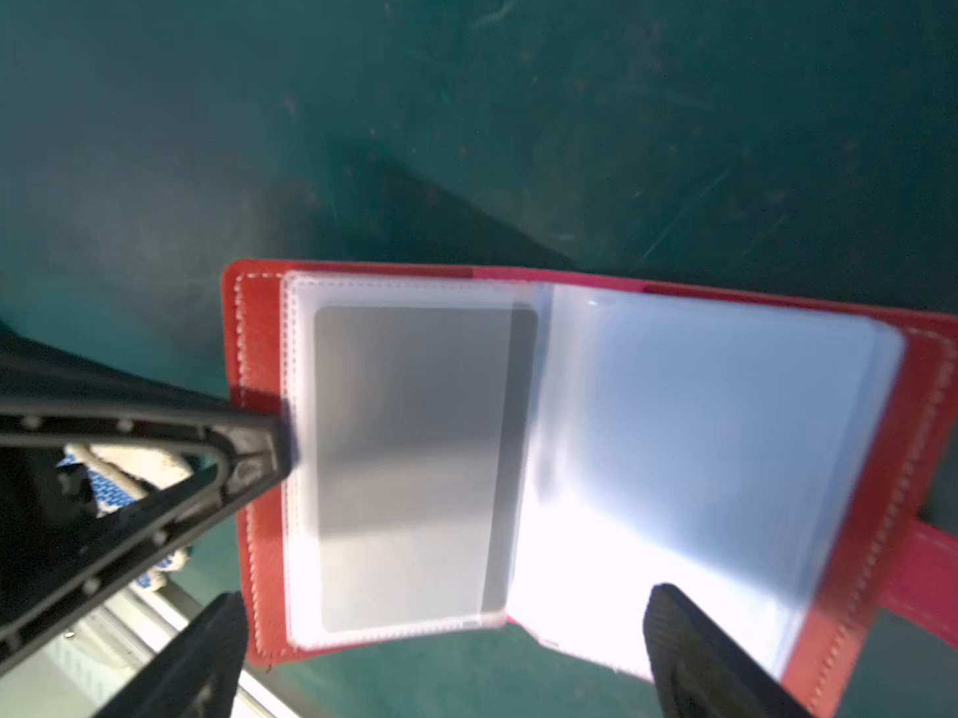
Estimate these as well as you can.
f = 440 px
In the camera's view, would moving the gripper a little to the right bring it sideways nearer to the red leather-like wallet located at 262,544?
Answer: no
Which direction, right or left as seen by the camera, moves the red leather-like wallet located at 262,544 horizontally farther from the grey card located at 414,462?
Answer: left
